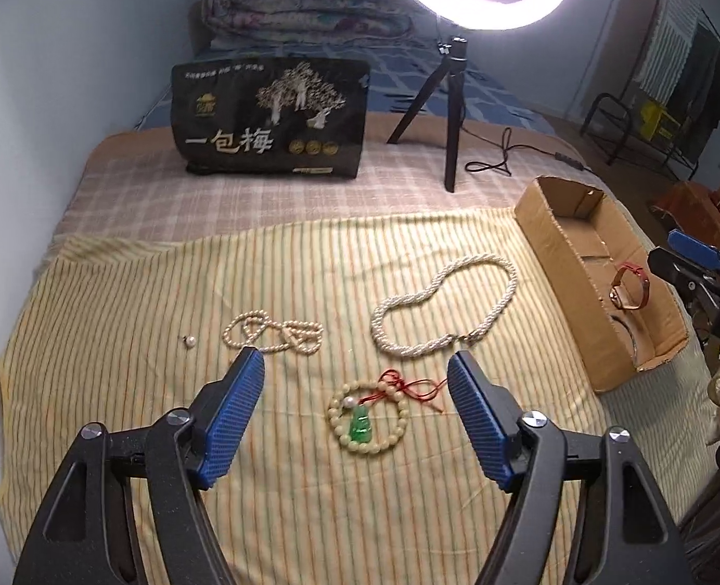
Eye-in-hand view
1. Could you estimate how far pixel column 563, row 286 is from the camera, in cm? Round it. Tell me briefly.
I'd say 29 centimeters.
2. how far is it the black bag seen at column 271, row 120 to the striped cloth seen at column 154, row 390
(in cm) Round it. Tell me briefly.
Close to 30 centimeters.
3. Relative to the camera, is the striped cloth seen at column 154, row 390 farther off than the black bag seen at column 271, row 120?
no
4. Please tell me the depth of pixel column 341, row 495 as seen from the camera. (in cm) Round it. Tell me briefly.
It's roughly 19 centimeters from the lens.
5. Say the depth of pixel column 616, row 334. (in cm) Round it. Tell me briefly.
Around 22 centimeters.
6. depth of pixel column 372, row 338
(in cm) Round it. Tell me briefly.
Roughly 26 centimeters from the viewpoint.
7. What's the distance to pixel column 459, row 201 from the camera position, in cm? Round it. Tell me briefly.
I'd say 38 centimeters.
